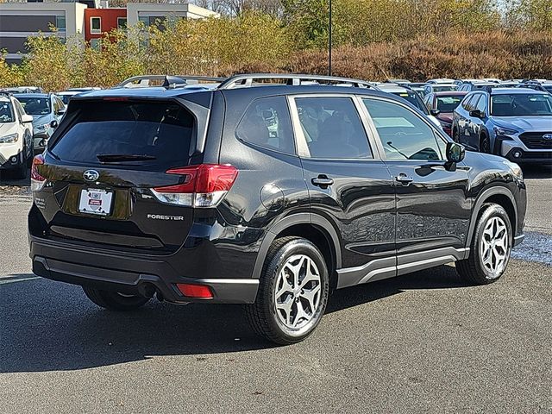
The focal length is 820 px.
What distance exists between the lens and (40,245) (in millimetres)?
5617

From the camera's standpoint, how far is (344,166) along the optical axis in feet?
19.4

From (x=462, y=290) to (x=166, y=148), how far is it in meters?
3.25

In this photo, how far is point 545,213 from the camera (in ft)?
38.4

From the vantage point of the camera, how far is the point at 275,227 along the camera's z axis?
5.31 metres

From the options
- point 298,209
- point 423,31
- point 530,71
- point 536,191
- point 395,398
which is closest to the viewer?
point 395,398

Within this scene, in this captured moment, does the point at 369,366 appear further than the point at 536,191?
No

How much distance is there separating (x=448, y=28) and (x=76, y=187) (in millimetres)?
61795

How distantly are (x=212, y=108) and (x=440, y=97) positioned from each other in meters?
19.7

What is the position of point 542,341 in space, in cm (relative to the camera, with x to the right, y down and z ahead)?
(184, 93, 566)

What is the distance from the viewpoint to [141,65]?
52.8 metres

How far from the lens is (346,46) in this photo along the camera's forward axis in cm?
6209

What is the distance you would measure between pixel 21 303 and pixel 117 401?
8.02ft

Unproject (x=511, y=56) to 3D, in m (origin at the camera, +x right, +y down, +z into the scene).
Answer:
(15.85, -10.11, 55.06)

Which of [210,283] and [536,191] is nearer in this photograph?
[210,283]

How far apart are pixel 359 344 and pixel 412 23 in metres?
60.8

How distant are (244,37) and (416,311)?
54466mm

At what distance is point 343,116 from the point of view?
6.16m

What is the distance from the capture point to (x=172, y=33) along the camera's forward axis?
181 ft

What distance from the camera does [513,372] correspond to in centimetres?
505

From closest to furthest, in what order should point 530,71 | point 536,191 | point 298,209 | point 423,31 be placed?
point 298,209 → point 536,191 → point 530,71 → point 423,31

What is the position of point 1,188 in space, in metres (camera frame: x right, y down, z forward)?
(-5.19, -0.35, 15.49)

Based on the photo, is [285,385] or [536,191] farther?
[536,191]
